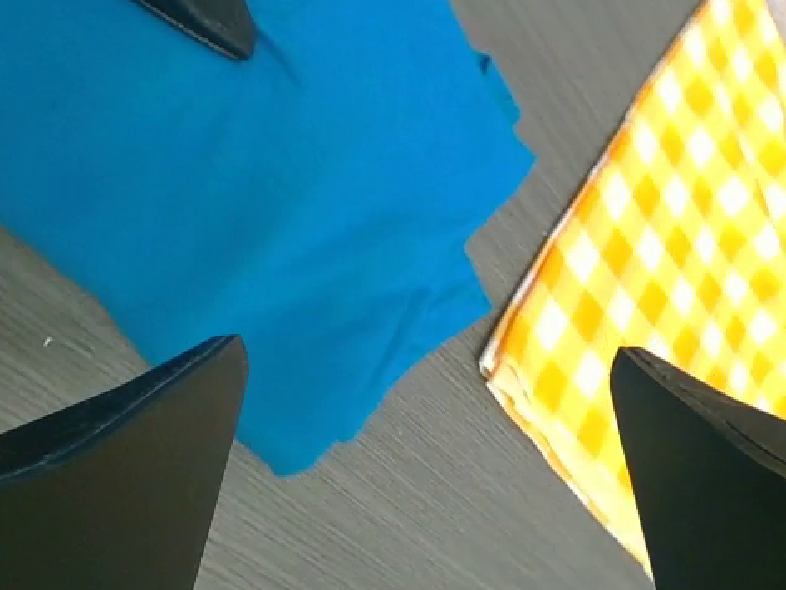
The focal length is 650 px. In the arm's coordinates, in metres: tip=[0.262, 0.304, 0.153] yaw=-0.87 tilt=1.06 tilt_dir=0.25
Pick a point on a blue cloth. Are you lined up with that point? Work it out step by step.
Blue cloth: at (331, 278)
Spot straight below the gripper: (212, 332)
Error right in the picture ≈ 0.041 m
Error up in the picture ≈ 0.023 m
Picture right, in the arm's axes = (cos(yaw), sin(yaw)) = (cos(-0.87), sin(-0.87)) = (0.645, -0.764)
Picture up, in the arm's axes = (-sin(yaw), cos(yaw)) = (0.764, 0.645)
Move = error right · picture right + error up · picture up = 0.041 · (0.645, -0.764) + 0.023 · (0.764, 0.645) = (0.044, -0.016) m
New position = tip + move = (0.262, 0.304) + (0.044, -0.016) = (0.306, 0.288) m
Length of the move = √(0.044² + (-0.016)²) = 0.047 m
Lined up (within 0.02 m)? 0.047 ≥ 0.02, so no
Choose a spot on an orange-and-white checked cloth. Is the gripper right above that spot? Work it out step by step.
Orange-and-white checked cloth: at (672, 258)
Spot straight below the gripper: (212, 332)
Error right in the picture ≈ 0.319 m
Error up in the picture ≈ 0.045 m
Picture right, in the arm's axes = (cos(yaw), sin(yaw)) = (cos(-0.87), sin(-0.87)) = (0.645, -0.764)
Picture up, in the arm's axes = (-sin(yaw), cos(yaw)) = (0.764, 0.645)
Move = error right · picture right + error up · picture up = 0.319 · (0.645, -0.764) + 0.045 · (0.764, 0.645) = (0.240, -0.215) m
New position = tip + move = (0.262, 0.304) + (0.240, -0.215) = (0.502, 0.089) m
Length of the move = √(0.240² + (-0.215)²) = 0.322 m
Lined up (within 0.02 m)? 0.322 ≥ 0.02, so no
